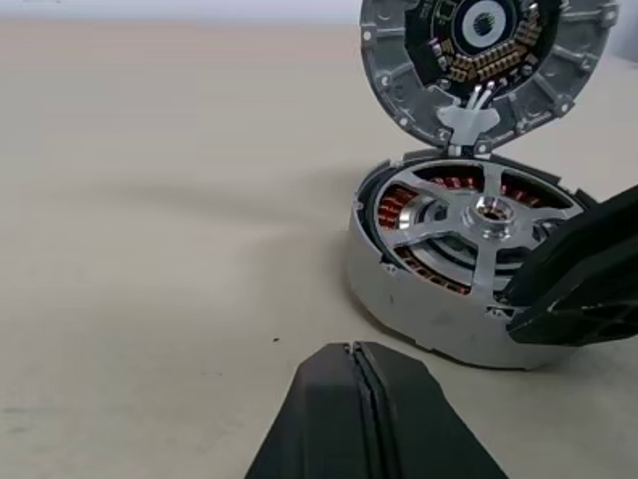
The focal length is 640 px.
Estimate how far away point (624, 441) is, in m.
0.175
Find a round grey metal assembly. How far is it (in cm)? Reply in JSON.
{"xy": [445, 228], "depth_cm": 21.0}
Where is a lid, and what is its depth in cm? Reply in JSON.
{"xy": [487, 16], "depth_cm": 21.4}
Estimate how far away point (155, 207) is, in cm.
25.4
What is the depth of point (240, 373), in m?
0.178
